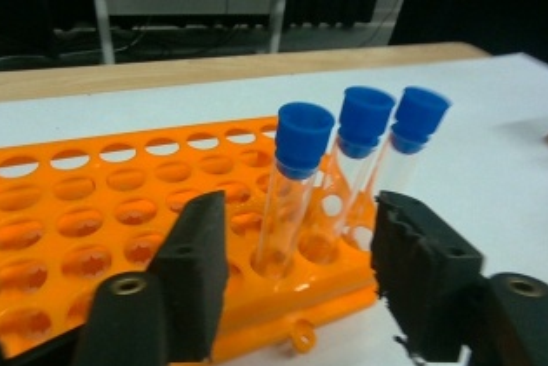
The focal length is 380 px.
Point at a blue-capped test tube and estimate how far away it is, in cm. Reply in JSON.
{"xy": [423, 107], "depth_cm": 12.4}
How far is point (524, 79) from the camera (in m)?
0.490
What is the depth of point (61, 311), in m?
0.127
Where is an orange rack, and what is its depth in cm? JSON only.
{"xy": [28, 220], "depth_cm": 15.4}
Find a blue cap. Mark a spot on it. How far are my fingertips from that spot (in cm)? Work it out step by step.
Where the fingertips would meet: pixel (298, 234), depth ≈ 11.4 cm
Blue cap: pixel (305, 119), depth ≈ 11.0 cm
Forward = object depth - fingertip depth = 11.0 - 11.4 = -0.4 cm
Right of the fingertips ≈ 0.2 cm
Down from the fingertips ≈ -3.4 cm
Distance = √(forward² + right² + down²) = √((-0.4)² + 0.2² + (-3.4)²) = 3.4 cm
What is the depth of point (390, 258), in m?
0.093
